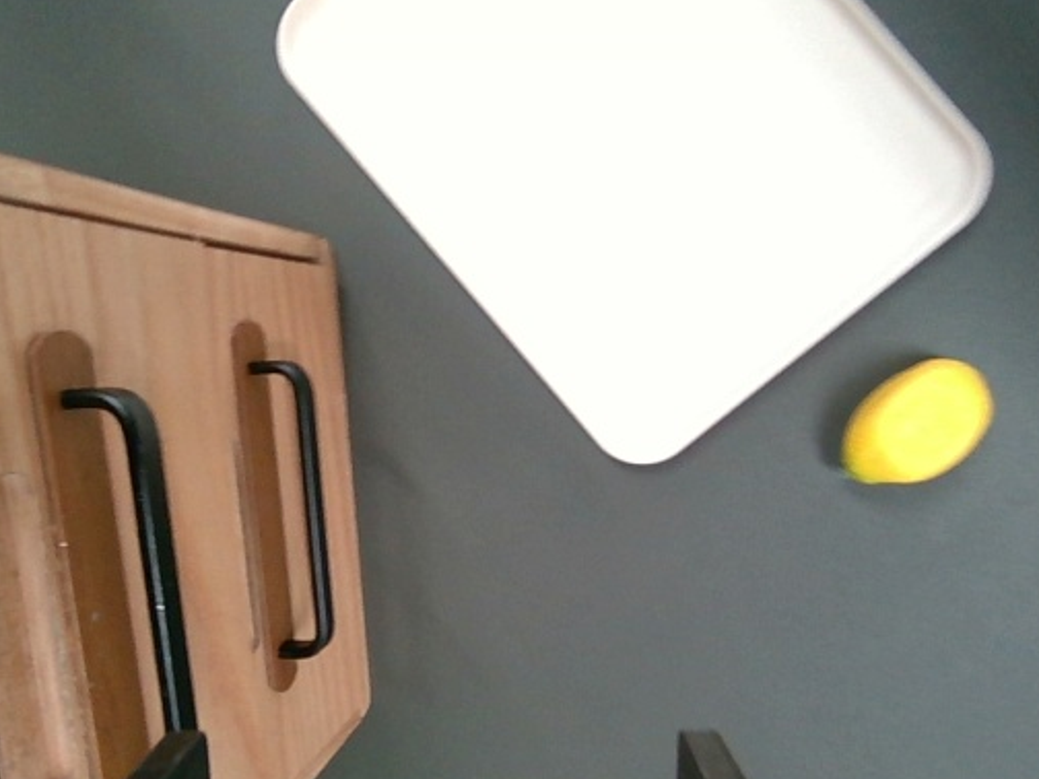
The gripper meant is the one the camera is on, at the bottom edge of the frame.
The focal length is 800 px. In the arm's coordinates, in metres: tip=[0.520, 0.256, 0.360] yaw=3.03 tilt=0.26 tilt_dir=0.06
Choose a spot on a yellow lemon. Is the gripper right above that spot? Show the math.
Yellow lemon: pixel (918, 421)
Spot straight below the gripper: (619, 455)
Error right in the image ~ 0.169 m
Error up in the image ~ 0.029 m
Image right, in the arm's axes = (cos(yaw), sin(yaw)) = (cos(3.03), sin(3.03)) = (-0.994, 0.111)
Image up, in the arm's axes = (-sin(yaw), cos(yaw)) = (-0.111, -0.994)
Move = error right * image right + error up * image up = 0.169 * (-0.994, 0.111) + 0.029 * (-0.111, -0.994) = (-0.171, -0.010) m
Goal = tip + move = (0.520, 0.256) + (-0.171, -0.010) = (0.349, 0.246) m
Length of the move = sqrt((-0.171)**2 + (-0.010)**2) = 0.171 m
Lined up (within 0.02 m)? 0.171 >= 0.02, so no
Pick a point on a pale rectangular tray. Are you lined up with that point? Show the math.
Pale rectangular tray: pixel (642, 186)
Spot straight below the gripper: (619, 455)
Error right in the image ~ 0.012 m
Error up in the image ~ 0.168 m
Image right, in the arm's axes = (cos(yaw), sin(yaw)) = (cos(3.03), sin(3.03)) = (-0.994, 0.111)
Image up, in the arm's axes = (-sin(yaw), cos(yaw)) = (-0.111, -0.994)
Move = error right * image right + error up * image up = 0.012 * (-0.994, 0.111) + 0.168 * (-0.111, -0.994) = (-0.031, -0.166) m
Goal = tip + move = (0.520, 0.256) + (-0.031, -0.166) = (0.489, 0.090) m
Length of the move = sqrt((-0.031)**2 + (-0.166)**2) = 0.169 m
Lined up (within 0.02 m)? 0.169 >= 0.02, so no
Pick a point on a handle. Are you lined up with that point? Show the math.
Handle: pixel (153, 576)
Spot straight below the gripper: (619, 455)
Error right in the image ~ -0.149 m
Error up in the image ~ -0.009 m
Image right, in the arm's axes = (cos(yaw), sin(yaw)) = (cos(3.03), sin(3.03)) = (-0.994, 0.111)
Image up, in the arm's axes = (-sin(yaw), cos(yaw)) = (-0.111, -0.994)
Move = error right * image right + error up * image up = -0.149 * (-0.994, 0.111) + (-0.009) * (-0.111, -0.994) = (0.149, -0.008) m
Goal = tip + move = (0.520, 0.256) + (0.149, -0.008) = (0.669, 0.248) m
Length of the move = sqrt(0.149**2 + (-0.008)**2) = 0.149 m
Lined up (within 0.02 m)? 0.149 >= 0.02, so no
